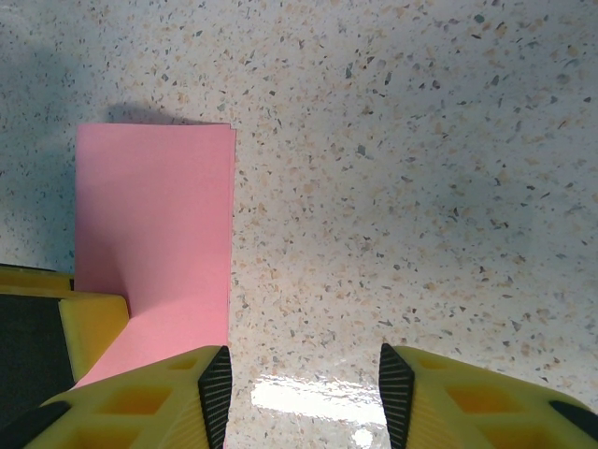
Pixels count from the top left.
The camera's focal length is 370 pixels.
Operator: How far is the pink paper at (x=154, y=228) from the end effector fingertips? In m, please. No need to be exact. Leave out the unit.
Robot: 0.12
